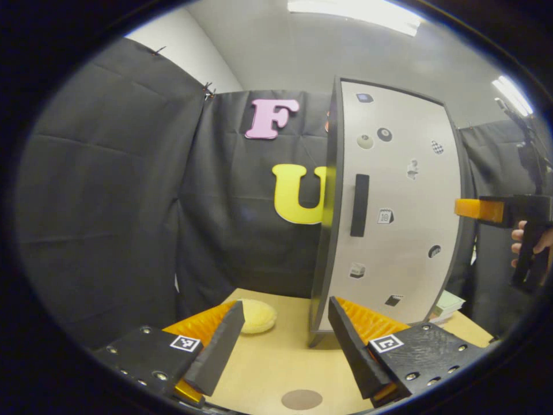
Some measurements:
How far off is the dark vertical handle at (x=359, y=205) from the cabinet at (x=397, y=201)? 99 mm
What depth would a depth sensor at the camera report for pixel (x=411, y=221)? 355 mm
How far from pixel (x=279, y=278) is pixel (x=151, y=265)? 671 mm
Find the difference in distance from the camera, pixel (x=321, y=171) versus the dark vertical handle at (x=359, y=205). 496 mm
